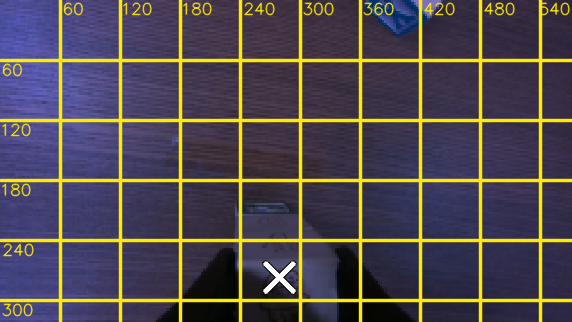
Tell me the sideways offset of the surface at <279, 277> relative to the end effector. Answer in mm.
left 1
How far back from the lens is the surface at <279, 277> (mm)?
82
